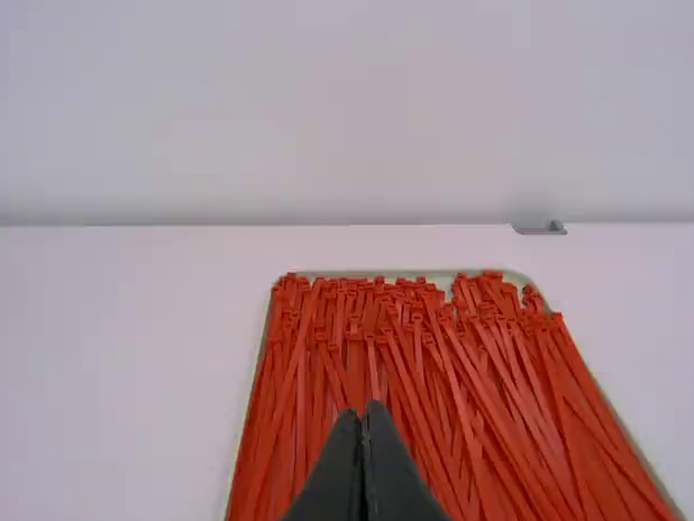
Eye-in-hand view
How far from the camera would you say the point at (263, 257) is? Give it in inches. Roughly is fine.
I'd say 20 inches.

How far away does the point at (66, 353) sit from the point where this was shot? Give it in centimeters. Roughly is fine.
Maybe 37 centimeters.

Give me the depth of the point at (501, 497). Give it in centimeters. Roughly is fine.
I'd estimate 26 centimeters.

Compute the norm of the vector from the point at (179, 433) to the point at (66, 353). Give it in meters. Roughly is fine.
Just about 0.14 meters.

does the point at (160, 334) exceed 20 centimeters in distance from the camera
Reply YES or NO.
YES

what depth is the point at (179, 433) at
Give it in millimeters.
I'd say 300 millimeters.

